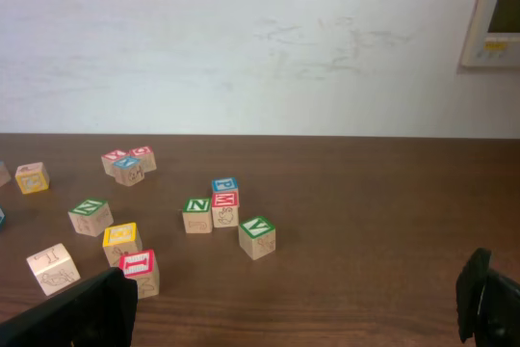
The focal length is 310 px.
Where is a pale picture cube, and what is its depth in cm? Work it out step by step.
Position in the image: (91, 213)
Edges: (85, 200), (98, 234)
Span in pixels = √((98 − 85)² + (234 − 200)²) = 36 px
True span ≈ 4.4 cm
Depth = focal length × true span / span in pixels = 310 × 4.4 / 36 = 37.9 cm
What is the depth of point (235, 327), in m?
0.268
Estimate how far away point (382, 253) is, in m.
0.347
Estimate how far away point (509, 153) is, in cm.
57.7
